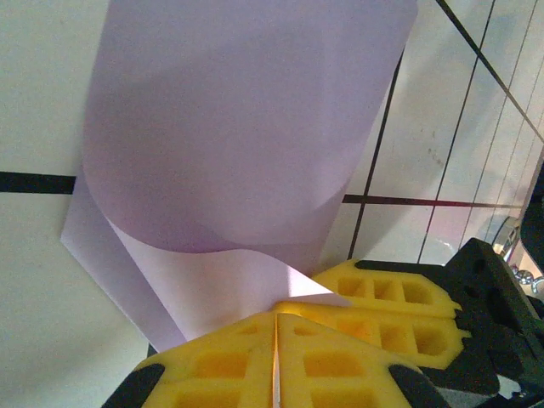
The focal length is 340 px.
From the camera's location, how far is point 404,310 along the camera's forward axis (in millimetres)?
118

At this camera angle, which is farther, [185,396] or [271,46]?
[271,46]

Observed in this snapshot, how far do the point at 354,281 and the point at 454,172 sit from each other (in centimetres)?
16.0

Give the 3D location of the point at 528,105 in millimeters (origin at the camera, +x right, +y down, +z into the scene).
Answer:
(280, -109, 361)

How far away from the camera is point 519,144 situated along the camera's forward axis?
15.11 inches

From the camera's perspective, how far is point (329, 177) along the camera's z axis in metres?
0.136

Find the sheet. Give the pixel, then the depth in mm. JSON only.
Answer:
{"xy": [229, 144], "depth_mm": 97}

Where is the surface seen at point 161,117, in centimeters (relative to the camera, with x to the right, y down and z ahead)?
(-2.6, -2.1, 8.1)

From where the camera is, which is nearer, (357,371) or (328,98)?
(357,371)

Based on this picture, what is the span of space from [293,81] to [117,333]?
0.296ft

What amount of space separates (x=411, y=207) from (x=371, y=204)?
0.053 m

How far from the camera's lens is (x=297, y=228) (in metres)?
0.130

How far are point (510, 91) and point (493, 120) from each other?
3.9 centimetres

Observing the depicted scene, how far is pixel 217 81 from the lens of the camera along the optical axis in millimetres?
89

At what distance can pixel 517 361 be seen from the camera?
10.2 centimetres

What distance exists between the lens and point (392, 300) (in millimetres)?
124

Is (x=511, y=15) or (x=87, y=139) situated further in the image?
(x=511, y=15)

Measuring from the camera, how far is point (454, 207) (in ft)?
0.879
